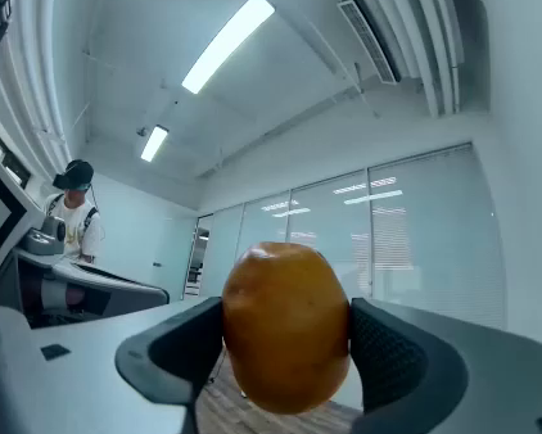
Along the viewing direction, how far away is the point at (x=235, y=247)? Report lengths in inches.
That's 126.3 inches.
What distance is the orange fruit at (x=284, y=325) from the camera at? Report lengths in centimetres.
Close to 7.5 centimetres.
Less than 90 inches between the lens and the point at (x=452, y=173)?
yes
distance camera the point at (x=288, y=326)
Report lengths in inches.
2.9 inches or so.
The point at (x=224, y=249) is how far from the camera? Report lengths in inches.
135.6 inches.
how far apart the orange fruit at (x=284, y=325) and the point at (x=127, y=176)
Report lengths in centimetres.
That's roughly 453.9 centimetres.
